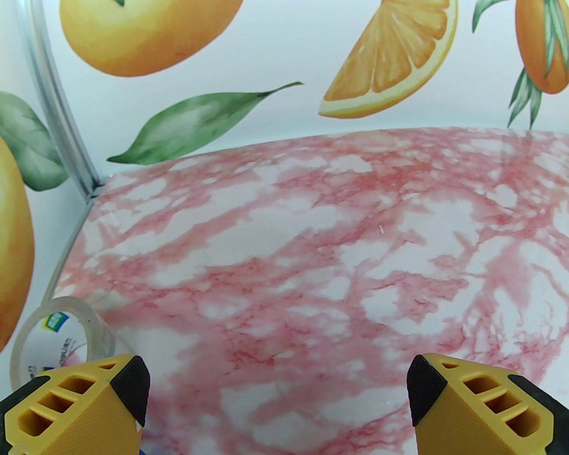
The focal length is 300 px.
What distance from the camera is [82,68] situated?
307 millimetres

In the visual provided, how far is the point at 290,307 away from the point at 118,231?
8.27 inches

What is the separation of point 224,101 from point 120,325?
1.012 ft

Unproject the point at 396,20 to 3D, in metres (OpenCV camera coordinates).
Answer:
(0.162, -0.282, 0.302)

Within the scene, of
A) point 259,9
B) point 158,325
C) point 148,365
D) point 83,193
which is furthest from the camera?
point 83,193

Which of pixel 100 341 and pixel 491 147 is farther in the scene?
pixel 491 147

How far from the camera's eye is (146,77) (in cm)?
33.9

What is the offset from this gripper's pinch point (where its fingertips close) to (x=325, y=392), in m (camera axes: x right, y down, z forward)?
(0.035, 0.053, 0.067)

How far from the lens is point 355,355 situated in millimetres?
174

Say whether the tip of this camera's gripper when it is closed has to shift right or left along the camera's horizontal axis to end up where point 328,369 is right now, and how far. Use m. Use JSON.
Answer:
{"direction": "right", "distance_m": 0.038}

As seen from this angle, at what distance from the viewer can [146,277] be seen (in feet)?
0.801

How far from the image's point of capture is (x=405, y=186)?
0.290 metres

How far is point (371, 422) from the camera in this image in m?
0.140

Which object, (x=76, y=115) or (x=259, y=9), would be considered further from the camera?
(x=76, y=115)

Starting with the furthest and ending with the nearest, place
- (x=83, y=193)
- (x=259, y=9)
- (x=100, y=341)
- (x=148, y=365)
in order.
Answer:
(x=83, y=193)
(x=259, y=9)
(x=148, y=365)
(x=100, y=341)

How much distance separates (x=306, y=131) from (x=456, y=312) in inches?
12.30

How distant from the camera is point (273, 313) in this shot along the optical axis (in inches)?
8.08

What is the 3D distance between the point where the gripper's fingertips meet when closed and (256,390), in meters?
0.092

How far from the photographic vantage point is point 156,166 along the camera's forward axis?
1.279 feet

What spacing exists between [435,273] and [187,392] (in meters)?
0.200

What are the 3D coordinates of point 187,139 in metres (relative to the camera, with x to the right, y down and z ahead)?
(-0.129, -0.130, 0.410)

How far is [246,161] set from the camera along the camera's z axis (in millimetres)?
361

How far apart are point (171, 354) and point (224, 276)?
0.076 m

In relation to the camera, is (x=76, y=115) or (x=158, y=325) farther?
(x=76, y=115)

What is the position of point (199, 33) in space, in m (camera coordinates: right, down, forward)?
(-0.098, -0.248, 0.308)

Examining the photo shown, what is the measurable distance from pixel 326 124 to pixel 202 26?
22.2cm

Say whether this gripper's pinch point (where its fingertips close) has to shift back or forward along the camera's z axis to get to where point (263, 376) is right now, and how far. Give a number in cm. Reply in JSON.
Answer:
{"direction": "forward", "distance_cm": 8.0}
